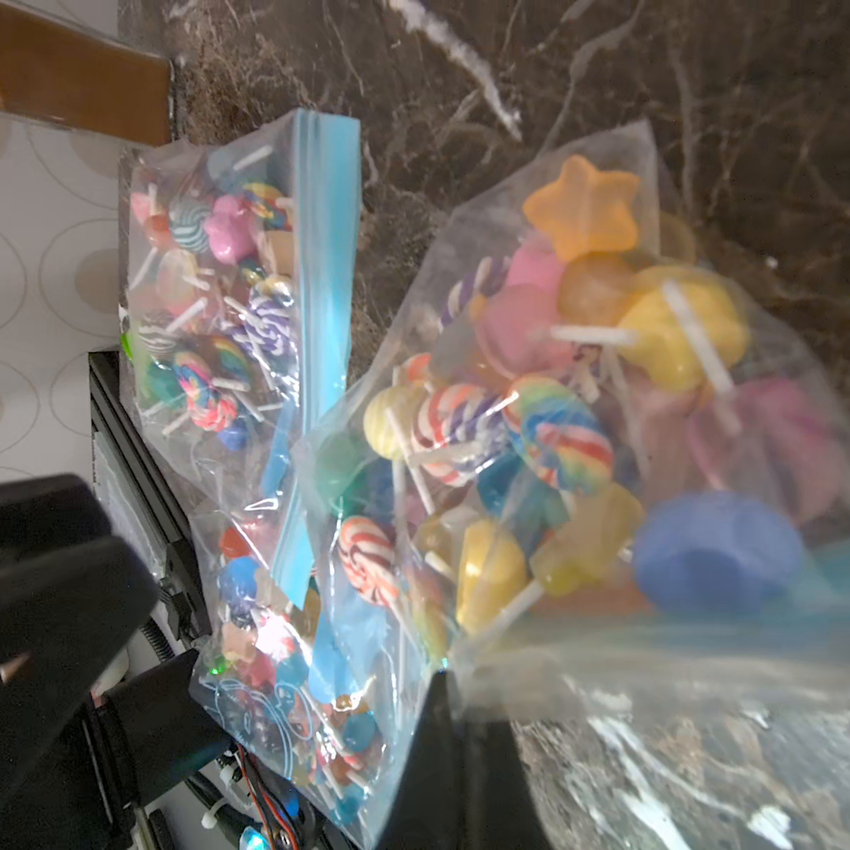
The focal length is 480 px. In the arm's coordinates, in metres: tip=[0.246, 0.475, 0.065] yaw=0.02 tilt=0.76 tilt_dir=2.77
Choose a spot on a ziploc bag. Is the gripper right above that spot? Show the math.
Ziploc bag: at (245, 219)
Going straight down, the gripper lands at: (583, 592)
Offset right in the picture ≈ -0.123 m
Offset up in the picture ≈ 0.100 m
Picture right, in the arm's axes = (cos(yaw), sin(yaw)) = (cos(0.02), sin(0.02)) = (1.000, 0.020)
Picture up, in the arm's axes = (-sin(yaw), cos(yaw)) = (-0.020, 1.000)
Move = offset right · picture right + offset up · picture up = -0.123 · (1.000, 0.020) + 0.100 · (-0.020, 1.000) = (-0.125, 0.098) m
Target = tip + move = (0.246, 0.475) + (-0.125, 0.098) = (0.121, 0.573) m
Distance to move = √((-0.125)² + 0.098²) = 0.159 m
Lined up (within 0.02 m)? 0.159 ≥ 0.02, so no
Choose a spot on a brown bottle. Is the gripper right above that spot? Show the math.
Brown bottle: at (13, 60)
Going straight down, the gripper lands at: (583, 592)
Offset right in the picture ≈ -0.231 m
Offset up in the picture ≈ 0.166 m
Picture right, in the arm's axes = (cos(yaw), sin(yaw)) = (cos(0.02), sin(0.02)) = (1.000, 0.020)
Picture up, in the arm's axes = (-sin(yaw), cos(yaw)) = (-0.020, 1.000)
Move = offset right · picture right + offset up · picture up = -0.231 · (1.000, 0.020) + 0.166 · (-0.020, 1.000) = (-0.234, 0.161) m
Target = tip + move = (0.246, 0.475) + (-0.234, 0.161) = (0.012, 0.636) m
Distance to move = √((-0.234)² + 0.161²) = 0.284 m
Lined up (within 0.02 m)? 0.284 ≥ 0.02, so no
